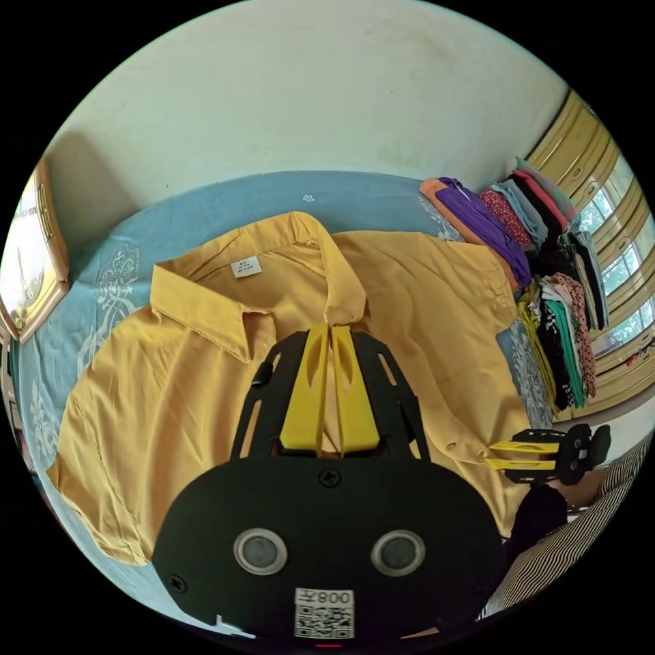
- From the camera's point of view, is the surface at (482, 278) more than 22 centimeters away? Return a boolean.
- true
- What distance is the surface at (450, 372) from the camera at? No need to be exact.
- about 25 centimeters
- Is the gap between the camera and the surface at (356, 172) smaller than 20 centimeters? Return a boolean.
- false
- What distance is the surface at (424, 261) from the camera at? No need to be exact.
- about 31 centimeters
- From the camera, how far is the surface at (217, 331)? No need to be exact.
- about 20 centimeters
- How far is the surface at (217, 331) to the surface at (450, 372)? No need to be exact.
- about 32 centimeters
